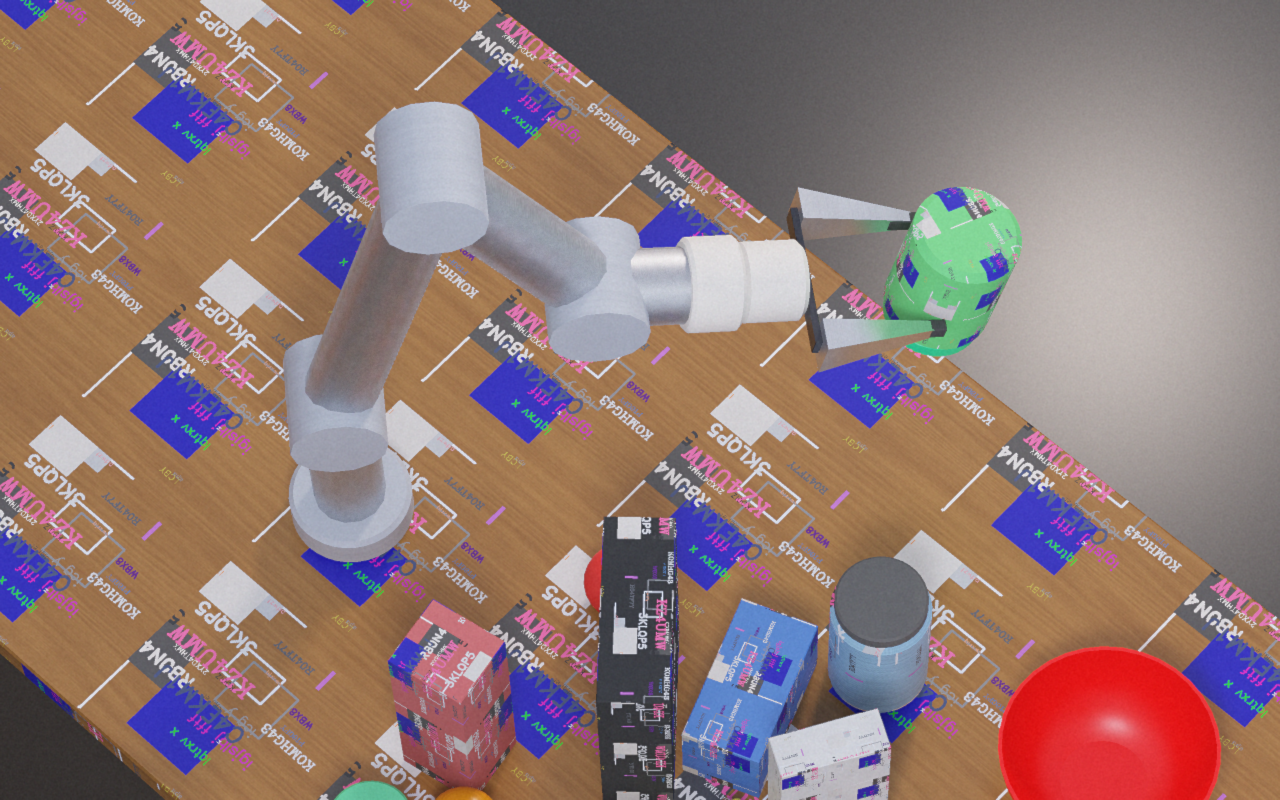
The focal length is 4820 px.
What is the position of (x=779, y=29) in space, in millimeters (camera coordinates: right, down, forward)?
(145, -385, 4999)

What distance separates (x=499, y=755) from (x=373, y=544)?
0.704 ft

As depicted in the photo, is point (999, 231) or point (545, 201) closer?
point (999, 231)

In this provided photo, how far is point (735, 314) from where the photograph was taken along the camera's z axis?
370.4 centimetres

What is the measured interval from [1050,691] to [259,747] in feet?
2.116

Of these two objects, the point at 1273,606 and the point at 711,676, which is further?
the point at 1273,606

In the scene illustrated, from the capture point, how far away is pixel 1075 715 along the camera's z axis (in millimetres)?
3911

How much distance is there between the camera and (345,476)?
390.6 cm

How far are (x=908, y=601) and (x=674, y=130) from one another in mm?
1217

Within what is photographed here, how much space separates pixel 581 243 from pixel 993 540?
54.0 centimetres

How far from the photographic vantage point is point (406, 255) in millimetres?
3595

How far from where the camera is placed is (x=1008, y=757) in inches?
152.06

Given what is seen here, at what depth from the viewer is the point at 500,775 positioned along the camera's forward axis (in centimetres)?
391.3

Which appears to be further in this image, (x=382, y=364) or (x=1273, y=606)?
(x=1273, y=606)

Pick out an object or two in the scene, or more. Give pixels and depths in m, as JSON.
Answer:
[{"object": "box", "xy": [749, 697], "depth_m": 3.859}]

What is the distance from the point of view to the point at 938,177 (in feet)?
16.122

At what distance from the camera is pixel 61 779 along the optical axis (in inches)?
182.22

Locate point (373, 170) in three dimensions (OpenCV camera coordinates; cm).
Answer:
(-23.1, -19.9, 417.5)
